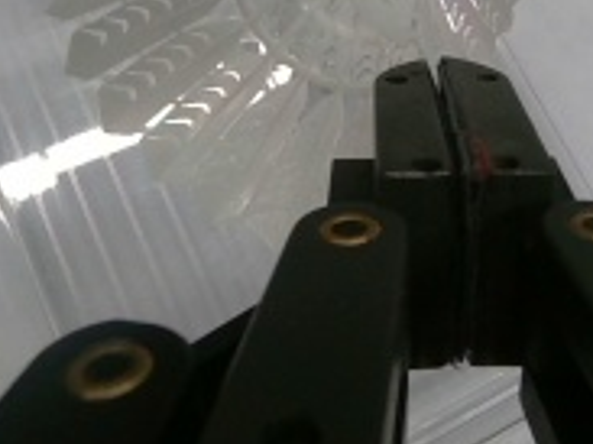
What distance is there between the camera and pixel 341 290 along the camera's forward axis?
0.227ft

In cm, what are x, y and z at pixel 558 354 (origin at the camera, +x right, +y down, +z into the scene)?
(2.9, 1.5, 7.4)

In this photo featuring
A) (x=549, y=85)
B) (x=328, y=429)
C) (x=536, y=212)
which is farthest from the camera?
(x=549, y=85)

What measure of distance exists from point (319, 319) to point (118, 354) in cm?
1.8

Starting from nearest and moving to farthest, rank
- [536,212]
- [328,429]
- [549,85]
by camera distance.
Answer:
1. [328,429]
2. [536,212]
3. [549,85]

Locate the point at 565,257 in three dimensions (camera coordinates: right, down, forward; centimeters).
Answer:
(2.8, 0.4, 7.0)

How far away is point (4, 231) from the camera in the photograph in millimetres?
204

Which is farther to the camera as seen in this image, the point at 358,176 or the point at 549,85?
the point at 549,85

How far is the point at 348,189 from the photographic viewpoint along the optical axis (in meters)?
0.094

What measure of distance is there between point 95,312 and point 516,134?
5.47 inches

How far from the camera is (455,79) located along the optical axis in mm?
115

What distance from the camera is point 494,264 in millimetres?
85

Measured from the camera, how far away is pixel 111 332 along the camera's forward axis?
6.8 centimetres

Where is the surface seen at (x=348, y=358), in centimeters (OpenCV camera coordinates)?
(0.5, 1.2, 6.1)

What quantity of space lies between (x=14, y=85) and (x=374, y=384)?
185mm

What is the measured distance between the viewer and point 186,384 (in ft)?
0.208

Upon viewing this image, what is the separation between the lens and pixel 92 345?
6.7 centimetres

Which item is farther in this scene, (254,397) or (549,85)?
(549,85)

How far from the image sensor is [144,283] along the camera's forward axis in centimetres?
20.0

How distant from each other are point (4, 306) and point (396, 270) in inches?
6.12

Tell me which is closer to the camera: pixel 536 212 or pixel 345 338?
pixel 345 338

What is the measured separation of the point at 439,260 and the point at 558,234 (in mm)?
17
